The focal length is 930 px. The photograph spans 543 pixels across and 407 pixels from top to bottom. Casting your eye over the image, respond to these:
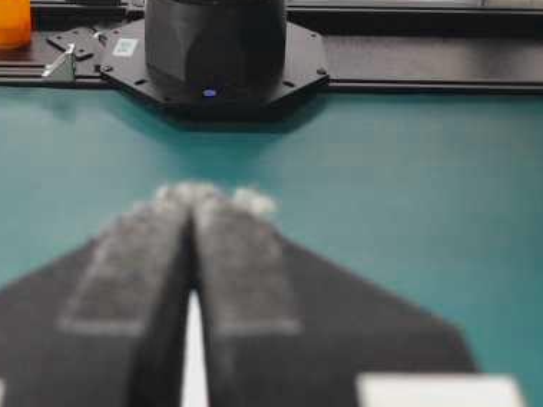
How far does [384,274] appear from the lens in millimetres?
608

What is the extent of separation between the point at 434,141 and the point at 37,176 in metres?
0.316

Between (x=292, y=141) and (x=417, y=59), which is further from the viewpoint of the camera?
(x=417, y=59)

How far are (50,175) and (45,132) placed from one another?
6.7 centimetres

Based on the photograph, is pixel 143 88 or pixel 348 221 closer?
pixel 348 221

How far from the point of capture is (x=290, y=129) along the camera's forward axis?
2.509ft

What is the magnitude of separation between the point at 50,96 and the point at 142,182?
0.163 meters

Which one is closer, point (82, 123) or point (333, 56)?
point (82, 123)

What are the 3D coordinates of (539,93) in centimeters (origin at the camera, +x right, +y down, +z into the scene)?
(23.7, -9.7, 83.9)

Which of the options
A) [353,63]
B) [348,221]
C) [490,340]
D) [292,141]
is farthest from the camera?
[353,63]

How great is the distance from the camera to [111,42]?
0.846 metres

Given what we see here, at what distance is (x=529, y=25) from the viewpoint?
0.961 m

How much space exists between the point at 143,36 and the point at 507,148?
0.340 m

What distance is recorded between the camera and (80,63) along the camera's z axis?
84.3cm

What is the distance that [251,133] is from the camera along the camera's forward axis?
29.71 inches

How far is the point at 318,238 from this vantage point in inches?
25.11

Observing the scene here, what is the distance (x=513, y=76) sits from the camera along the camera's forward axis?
0.872 metres

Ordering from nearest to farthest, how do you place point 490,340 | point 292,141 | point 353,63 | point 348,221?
point 490,340
point 348,221
point 292,141
point 353,63

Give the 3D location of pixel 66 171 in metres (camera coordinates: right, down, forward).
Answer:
(-0.154, -0.024, 0.693)

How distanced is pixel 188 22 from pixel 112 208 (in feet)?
0.560

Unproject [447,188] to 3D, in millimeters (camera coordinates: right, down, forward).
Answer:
(130, -11, 700)

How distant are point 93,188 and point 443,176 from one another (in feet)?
0.861

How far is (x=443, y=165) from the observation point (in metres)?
0.728
